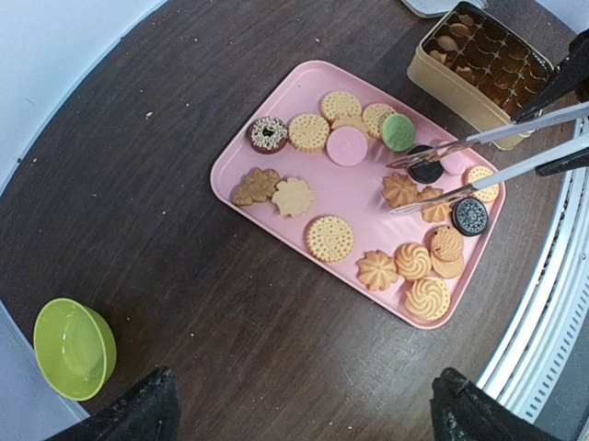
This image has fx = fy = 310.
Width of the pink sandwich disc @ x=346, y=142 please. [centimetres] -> 4.5 centimeters
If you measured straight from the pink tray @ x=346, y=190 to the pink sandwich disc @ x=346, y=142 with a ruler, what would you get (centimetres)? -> 5.3 centimeters
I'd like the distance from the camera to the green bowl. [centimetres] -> 28.6 centimeters
